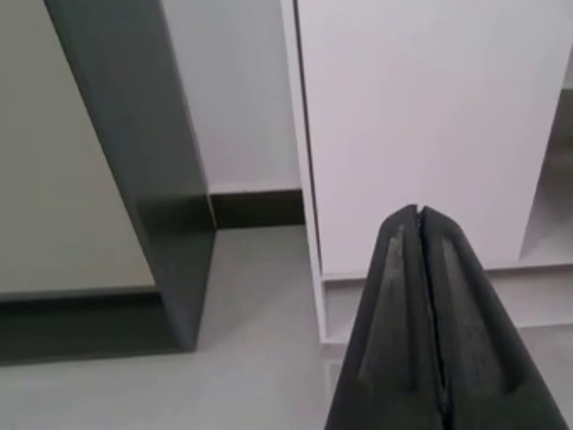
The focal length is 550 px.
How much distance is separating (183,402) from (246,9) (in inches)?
19.52

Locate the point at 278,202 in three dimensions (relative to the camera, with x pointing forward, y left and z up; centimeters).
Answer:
(90.5, 1.0, 1.9)

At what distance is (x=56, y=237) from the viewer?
61.1 cm

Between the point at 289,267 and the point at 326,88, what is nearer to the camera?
the point at 326,88

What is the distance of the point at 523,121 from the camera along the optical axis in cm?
50.7

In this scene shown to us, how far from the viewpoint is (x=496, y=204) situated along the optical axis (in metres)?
0.572

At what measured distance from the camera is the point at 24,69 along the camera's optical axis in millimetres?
494

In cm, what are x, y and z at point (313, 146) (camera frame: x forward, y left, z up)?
(53.4, -2.8, 6.5)

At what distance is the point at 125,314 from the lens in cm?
76.8

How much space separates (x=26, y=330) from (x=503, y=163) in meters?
0.640

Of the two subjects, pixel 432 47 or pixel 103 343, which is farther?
pixel 103 343

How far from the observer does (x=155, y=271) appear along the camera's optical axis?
644 mm

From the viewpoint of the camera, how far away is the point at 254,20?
0.730m

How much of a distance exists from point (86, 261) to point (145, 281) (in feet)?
0.212

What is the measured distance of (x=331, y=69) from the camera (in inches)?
19.07

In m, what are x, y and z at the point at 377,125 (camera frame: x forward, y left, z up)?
(0.517, -0.087, 0.084)

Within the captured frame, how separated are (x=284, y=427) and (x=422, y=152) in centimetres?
36.0

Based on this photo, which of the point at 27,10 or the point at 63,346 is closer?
the point at 27,10

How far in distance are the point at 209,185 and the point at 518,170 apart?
0.503m

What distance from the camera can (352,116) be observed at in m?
0.513

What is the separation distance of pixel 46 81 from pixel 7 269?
244mm
